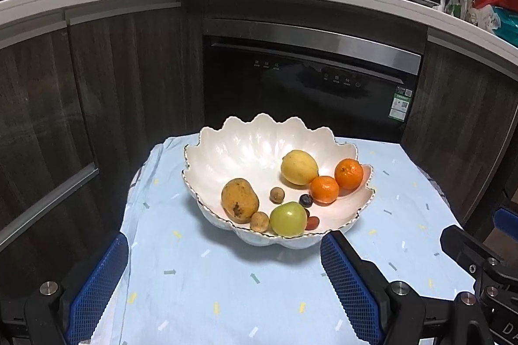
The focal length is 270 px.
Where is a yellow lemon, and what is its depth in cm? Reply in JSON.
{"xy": [298, 167], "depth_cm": 39.1}
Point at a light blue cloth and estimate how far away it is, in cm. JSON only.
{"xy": [228, 322], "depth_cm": 24.5}
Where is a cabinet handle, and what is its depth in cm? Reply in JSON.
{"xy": [9, 239], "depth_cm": 38.5}
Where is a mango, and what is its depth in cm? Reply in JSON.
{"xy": [239, 200], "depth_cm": 34.3}
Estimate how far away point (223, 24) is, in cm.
65.7
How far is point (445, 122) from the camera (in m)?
0.485
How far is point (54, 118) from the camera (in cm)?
43.4
